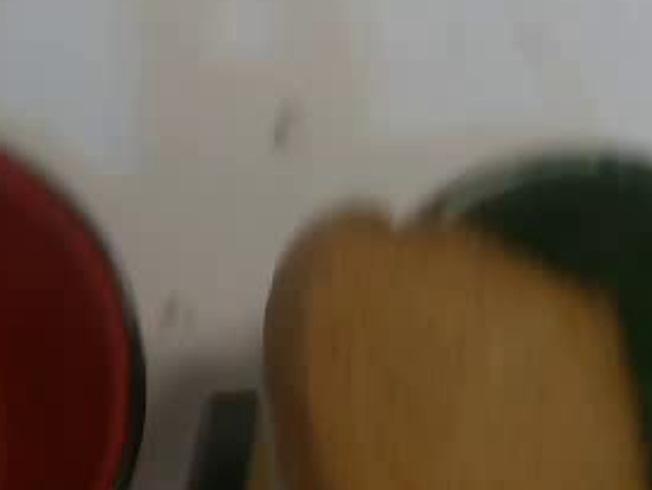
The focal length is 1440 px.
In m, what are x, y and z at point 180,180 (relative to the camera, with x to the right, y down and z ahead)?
(-0.037, -0.016, 0.366)

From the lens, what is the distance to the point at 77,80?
369 mm

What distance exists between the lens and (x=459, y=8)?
40.3cm

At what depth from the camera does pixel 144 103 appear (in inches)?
14.60

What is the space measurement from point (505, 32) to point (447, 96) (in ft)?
0.093

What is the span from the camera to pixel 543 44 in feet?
1.328

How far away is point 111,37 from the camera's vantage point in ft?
1.231

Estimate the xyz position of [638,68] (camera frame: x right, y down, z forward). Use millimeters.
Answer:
(89, -50, 408)

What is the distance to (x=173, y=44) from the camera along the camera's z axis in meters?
0.379

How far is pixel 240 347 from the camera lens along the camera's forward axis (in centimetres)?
35.4

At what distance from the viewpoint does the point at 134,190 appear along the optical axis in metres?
0.362

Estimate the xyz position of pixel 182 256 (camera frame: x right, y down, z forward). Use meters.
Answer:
(-0.036, 0.003, 0.359)

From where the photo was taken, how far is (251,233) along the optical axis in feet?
1.197

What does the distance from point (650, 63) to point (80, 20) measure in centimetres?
16.1

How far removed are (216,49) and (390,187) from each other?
0.059m
